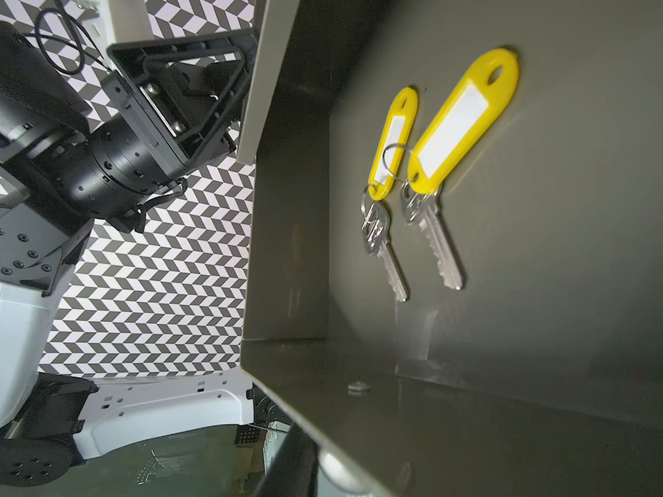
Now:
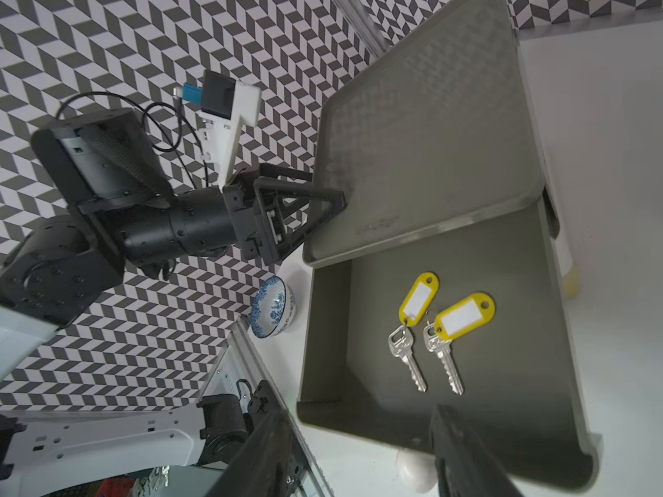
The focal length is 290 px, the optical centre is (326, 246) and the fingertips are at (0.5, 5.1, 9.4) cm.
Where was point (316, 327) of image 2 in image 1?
[257, 240]
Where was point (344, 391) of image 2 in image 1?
[329, 327]
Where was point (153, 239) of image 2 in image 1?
[87, 180]
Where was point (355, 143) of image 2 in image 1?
out of view
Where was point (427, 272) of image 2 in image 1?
[401, 91]
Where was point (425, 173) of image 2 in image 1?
out of view
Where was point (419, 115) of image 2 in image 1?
out of view
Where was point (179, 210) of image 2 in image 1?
[99, 139]
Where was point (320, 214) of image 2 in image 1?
[233, 77]
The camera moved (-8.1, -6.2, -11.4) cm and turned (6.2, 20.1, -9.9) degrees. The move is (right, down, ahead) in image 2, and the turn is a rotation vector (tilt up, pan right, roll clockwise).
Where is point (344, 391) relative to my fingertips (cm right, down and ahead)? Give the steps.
Match in image 1: (329, 327)
Lens distortion: small
With the camera's turn undone = (329, 327) rotated by (-6.2, -20.1, 9.9) degrees = (203, 359)
Parallax in x = 203 − 344 = -141 px
Pixels from centre = 203 − 326 = -123 px
Depth = (focal length × move right − pixels from centre × move ahead) ÷ parallax = (290 × (-8.1) − (-123) × (-11.4)) ÷ (-141) = (-2349 − 1402.2) ÷ (-141) = -3751.2 ÷ (-141) = 26.6 cm
Right of the camera ≈ 1.6 cm
Down from the camera ≈ 12.4 cm
From the fingertips = (right, down, depth) − fingertips = (1.6, 12.4, 26.6) − (0.5, 5.1, 9.4) = (1.1, 7.3, 17.2) cm
Is that point where the fingertips would close? no
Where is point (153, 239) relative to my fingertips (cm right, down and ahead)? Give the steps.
Match in image 1: (87, 180)
Lens distortion: small
With the camera's turn undone = (87, 180) rotated by (-6.2, -20.1, 9.9) degrees = (-127, 119)
Parallax in x = -127 − 153 = -280 px
Pixels from centre = -127 − 326 = -453 px
Depth = (focal length × move right − pixels from centre × move ahead) ÷ parallax = (290 × (-8.1) − (-453) × (-11.4)) ÷ (-280) = (-2349 − 5164.2) ÷ (-280) = -7513.2 ÷ (-280) = 26.8 cm
Right of the camera = (x − centre x) × depth ÷ focal length = (153 − 326) × 26.8 ÷ 290 = -16.0 cm
Down from the camera = (y − centre y) × depth ÷ focal length = (239 − 246) × 26.8 ÷ 290 = -0.6 cm
From the fingertips = (right, down, depth) − fingertips = (-16.0, -0.6, 26.8) − (0.5, 5.1, 9.4) = (-16.5, -5.7, 17.4) cm
Is that point where the fingertips would close? no
